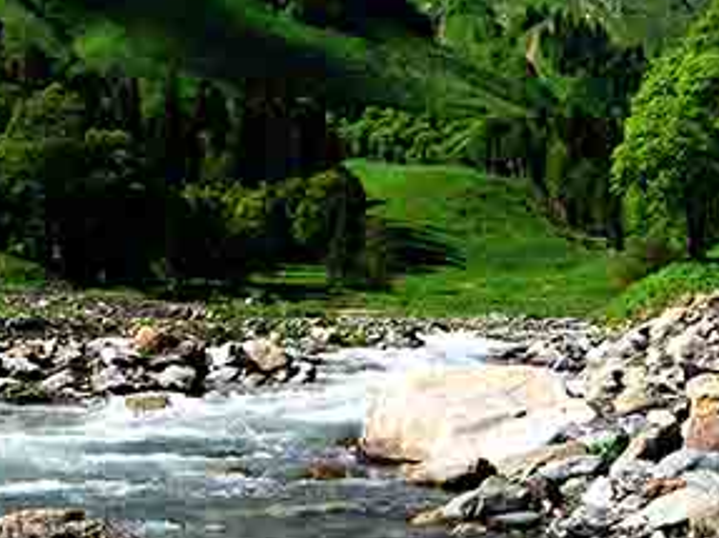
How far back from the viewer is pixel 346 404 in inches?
1253

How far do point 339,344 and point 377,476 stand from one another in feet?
91.4

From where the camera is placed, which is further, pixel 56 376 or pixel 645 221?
pixel 645 221

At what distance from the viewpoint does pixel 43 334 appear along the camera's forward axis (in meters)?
43.8

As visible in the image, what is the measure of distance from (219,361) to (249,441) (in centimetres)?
1275

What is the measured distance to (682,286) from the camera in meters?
56.2

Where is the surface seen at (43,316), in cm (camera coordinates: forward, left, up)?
(5228, 1291, -196)

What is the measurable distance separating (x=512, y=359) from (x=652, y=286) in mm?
21086

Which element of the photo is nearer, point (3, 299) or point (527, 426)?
point (527, 426)

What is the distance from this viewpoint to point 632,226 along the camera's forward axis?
259 ft

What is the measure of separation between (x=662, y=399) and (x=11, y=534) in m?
12.9

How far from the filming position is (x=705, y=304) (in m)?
38.3

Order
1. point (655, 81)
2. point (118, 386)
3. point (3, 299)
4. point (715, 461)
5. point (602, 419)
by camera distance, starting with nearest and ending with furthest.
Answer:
point (715, 461) → point (602, 419) → point (118, 386) → point (3, 299) → point (655, 81)

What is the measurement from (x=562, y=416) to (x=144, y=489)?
6.91m

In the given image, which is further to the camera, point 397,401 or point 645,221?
point 645,221

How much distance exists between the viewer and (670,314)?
38.7m

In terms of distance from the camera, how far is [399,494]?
20107 millimetres

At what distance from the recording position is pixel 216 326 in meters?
52.7

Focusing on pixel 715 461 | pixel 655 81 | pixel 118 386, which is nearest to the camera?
pixel 715 461

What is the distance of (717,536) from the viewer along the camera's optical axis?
14.6 m

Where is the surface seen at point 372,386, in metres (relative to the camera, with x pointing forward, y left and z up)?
(35.48, -0.28, -3.14)

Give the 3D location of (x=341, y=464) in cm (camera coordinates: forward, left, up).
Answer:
(2279, 34, -335)

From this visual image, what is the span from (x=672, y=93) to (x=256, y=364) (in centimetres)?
4490
